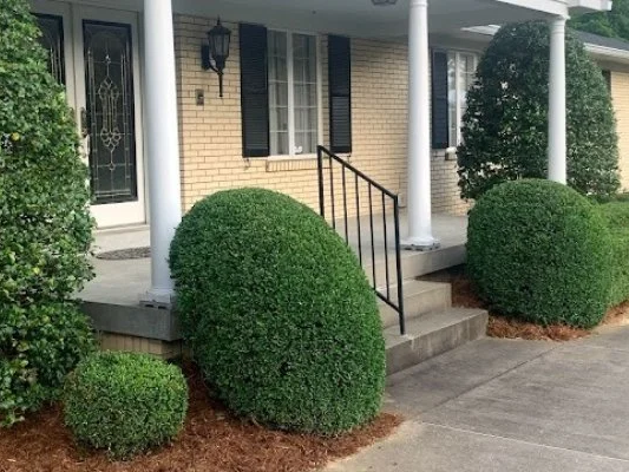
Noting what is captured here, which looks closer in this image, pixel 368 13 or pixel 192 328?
pixel 192 328

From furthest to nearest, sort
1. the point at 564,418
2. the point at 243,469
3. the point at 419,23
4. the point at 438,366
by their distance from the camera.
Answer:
the point at 419,23 > the point at 438,366 > the point at 564,418 > the point at 243,469

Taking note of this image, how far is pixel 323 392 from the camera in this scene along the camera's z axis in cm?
479

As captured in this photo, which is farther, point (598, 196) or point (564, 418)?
point (598, 196)

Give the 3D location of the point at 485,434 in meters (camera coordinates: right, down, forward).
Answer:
(0.88, 1.03, 5.07)

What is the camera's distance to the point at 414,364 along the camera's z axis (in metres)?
6.50

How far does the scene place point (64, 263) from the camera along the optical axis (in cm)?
458

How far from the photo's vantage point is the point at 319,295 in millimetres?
4769

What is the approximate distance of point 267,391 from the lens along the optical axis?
15.7 feet

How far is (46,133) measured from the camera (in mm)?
4651

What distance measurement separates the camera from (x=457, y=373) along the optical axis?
638cm

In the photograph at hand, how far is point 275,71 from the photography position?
10.3m

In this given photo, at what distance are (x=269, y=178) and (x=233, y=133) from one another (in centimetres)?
70

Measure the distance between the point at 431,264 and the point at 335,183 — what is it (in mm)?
3255

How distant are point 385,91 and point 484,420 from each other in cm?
704

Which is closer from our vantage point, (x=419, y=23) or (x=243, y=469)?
(x=243, y=469)

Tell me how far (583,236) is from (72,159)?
4407mm

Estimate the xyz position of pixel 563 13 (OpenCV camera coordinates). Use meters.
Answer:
(2.46, -2.20, 9.76)

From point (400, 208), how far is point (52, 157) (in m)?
7.43

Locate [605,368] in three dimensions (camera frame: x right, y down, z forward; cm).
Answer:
(194, 88, 658)

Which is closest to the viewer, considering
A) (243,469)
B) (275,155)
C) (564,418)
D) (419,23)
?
(243,469)

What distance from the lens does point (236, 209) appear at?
502 cm

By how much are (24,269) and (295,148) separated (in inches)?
251
